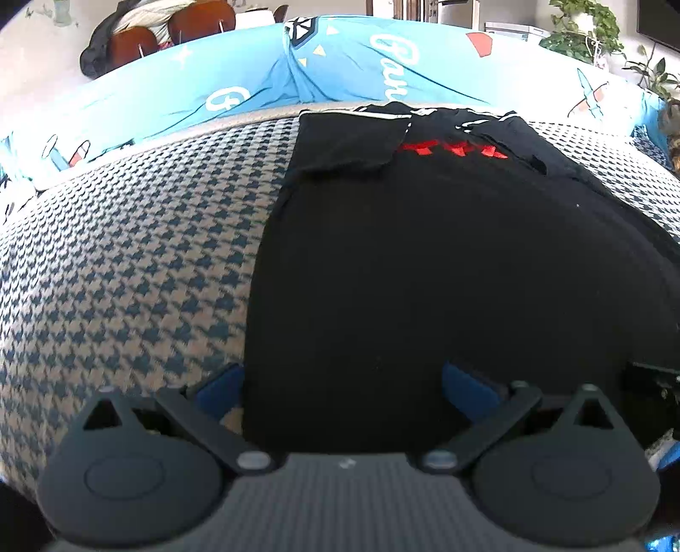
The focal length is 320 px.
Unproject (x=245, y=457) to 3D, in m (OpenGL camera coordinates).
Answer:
(-0.022, -0.036, -0.061)

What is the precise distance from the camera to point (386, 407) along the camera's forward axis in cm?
13.8

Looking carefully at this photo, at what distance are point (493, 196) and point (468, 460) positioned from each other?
0.848 feet

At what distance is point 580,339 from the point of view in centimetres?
15.2

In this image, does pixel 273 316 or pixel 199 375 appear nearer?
pixel 199 375

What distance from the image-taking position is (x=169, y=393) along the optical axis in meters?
0.086

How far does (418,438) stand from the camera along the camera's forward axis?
0.410ft

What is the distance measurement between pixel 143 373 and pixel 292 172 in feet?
0.714

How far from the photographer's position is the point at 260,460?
6.1cm

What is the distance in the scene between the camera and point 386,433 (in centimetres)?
13.0

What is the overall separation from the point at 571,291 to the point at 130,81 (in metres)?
0.691

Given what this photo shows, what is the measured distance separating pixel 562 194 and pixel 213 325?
0.347m

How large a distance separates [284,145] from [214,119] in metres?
0.199

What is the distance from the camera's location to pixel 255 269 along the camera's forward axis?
0.656 feet

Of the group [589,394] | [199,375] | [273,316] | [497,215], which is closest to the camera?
[589,394]

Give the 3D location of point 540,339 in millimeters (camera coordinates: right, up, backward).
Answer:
(111, -26, -156)

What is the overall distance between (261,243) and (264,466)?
179 mm

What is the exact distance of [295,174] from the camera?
0.277 meters

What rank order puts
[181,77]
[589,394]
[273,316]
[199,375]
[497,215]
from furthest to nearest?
[181,77] > [497,215] > [273,316] > [199,375] > [589,394]

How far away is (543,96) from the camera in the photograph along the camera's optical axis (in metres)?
0.460

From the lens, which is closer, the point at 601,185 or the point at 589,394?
the point at 589,394

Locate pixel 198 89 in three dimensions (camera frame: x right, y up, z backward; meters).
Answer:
(-0.250, 0.342, -0.409)

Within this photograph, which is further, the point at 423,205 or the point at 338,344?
the point at 423,205
